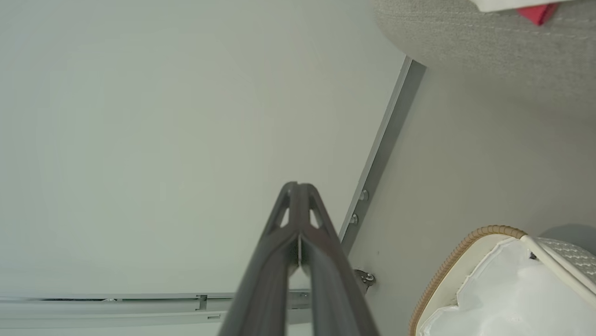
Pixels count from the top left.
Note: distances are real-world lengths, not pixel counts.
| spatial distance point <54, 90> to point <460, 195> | 850 mm |
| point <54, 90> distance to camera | 543 mm |
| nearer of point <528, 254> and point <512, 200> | point <528, 254> |
